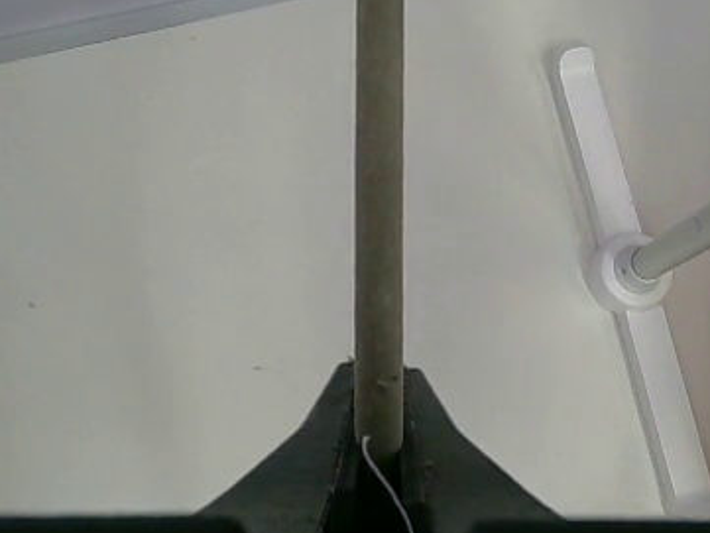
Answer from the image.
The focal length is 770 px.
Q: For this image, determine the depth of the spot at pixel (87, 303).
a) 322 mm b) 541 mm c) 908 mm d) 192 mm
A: b
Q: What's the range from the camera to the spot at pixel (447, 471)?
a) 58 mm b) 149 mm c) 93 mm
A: c
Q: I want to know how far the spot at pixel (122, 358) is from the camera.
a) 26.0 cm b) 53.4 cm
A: b
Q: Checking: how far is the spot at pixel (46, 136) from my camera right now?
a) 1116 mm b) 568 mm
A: b
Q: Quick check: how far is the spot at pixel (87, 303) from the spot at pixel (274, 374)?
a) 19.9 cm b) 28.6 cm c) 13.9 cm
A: c
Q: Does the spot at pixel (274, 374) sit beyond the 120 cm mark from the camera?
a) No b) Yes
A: a
